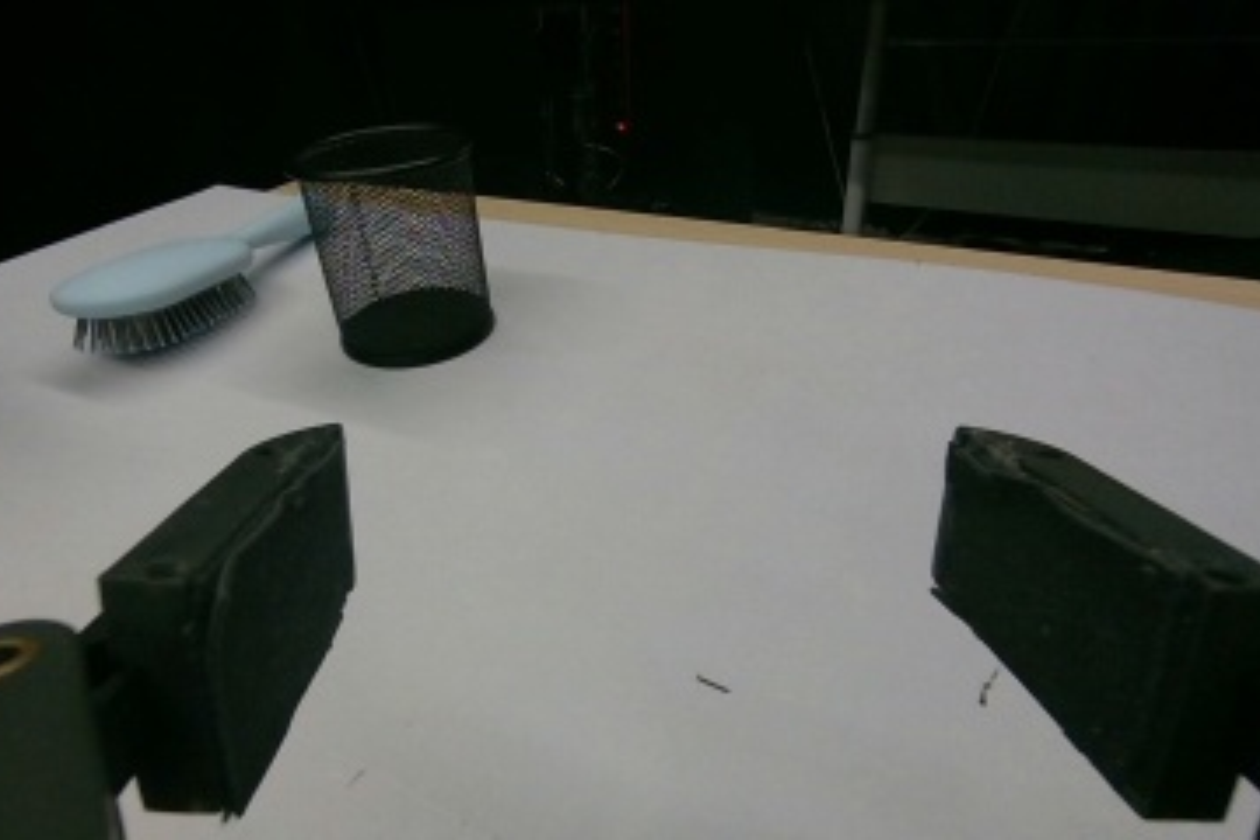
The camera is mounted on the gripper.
(1) In the real world, how wide is the pen cup (centimeters)? Format: JSON
Solution: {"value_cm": 7.5}
(2) The handle located at (281, 225) from the pen cup located at (383, 176), distance (centimeters)? Format: JSON
Solution: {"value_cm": 24.2}
